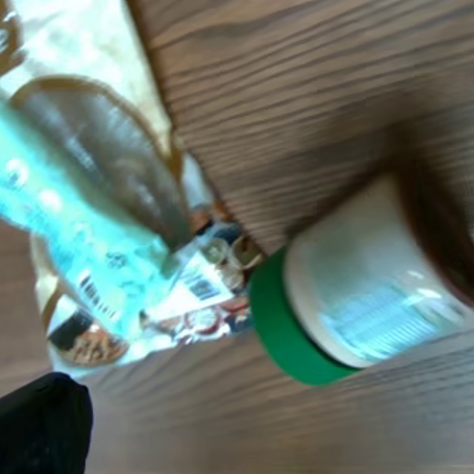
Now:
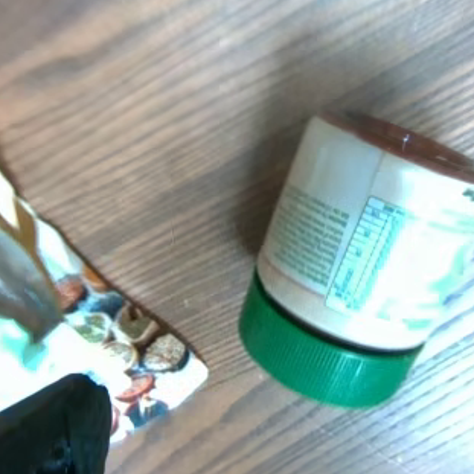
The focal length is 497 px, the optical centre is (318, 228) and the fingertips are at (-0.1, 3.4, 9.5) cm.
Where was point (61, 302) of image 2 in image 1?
[194, 225]
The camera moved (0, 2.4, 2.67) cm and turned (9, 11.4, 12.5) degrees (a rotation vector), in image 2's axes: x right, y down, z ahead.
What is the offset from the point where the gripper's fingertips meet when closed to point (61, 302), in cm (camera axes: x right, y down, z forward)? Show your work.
In image 1: (194, 225)
Lens distortion: small
With the camera's turn undone = (194, 225) rotated by (-9, -11.4, -12.5) degrees = (91, 347)
Disparity in y = 347 - 302 = 45 px
Pixels from centre = 347 - 228 = 119 px
Depth = (focal length × move down - pixels from centre × move ahead) / disparity = (497 × 2.4 - 119 × 2.67) / 45 = (1192.8 - 317.73) / 45 = 875.07 / 45 = 19.4 cm
Right of the camera = (x - centre x) × depth / focal length = (61 - 318) × 19.4 / 497 = -10.0 cm
Down from the camera = (y - centre y) × depth / focal length = (302 - 228) × 19.4 / 497 = 2.9 cm
From the fingertips = (right, down, depth) - fingertips = (-10.0, 2.9, 19.4) - (-0.1, 3.4, 9.5) = (-9.9, -0.5, 9.9) cm
Between the fingers? no
